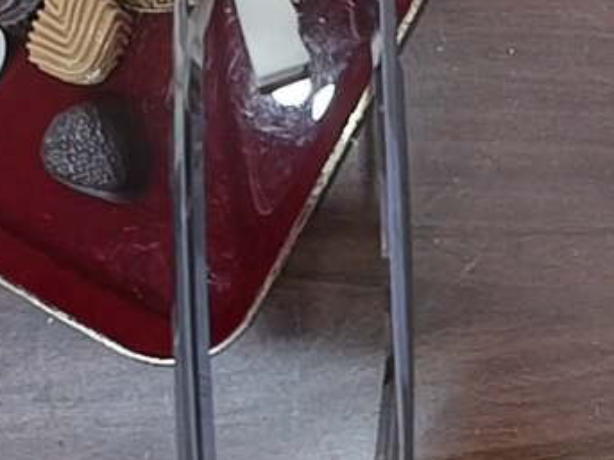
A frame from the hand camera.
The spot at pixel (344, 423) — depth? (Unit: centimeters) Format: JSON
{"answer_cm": 19.2}
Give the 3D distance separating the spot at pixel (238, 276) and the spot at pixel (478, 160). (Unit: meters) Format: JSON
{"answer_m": 0.082}
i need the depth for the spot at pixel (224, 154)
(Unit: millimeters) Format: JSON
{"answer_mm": 182}
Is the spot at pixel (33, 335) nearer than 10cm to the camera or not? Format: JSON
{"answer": false}
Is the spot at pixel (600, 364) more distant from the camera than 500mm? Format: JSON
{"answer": false}
